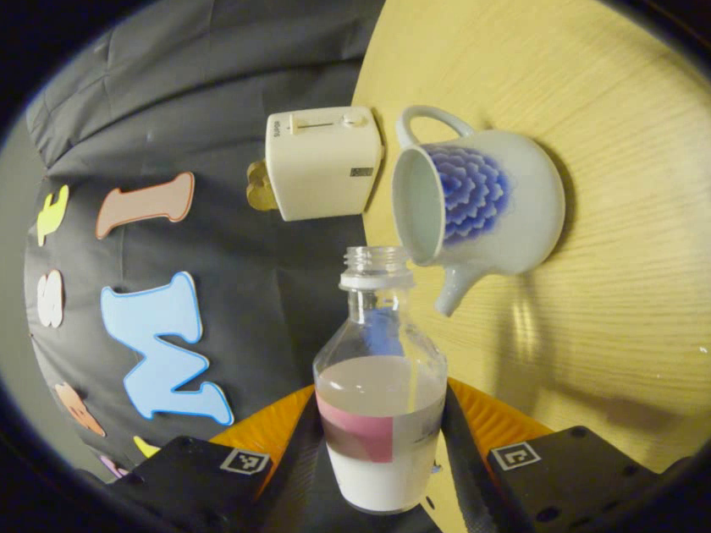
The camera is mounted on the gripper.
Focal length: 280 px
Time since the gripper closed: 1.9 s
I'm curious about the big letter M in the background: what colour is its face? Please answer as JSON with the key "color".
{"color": "light blue"}
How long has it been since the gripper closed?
It has been 1.9 s since the gripper closed.
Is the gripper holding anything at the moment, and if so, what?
It is holding a clear bottle partly filled with a pale liquid.
Who's farther from the camera here, the spot at (501,383) or the white teapot located at (482,200)?
spot at (501,383)
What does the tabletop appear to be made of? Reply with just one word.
Wood
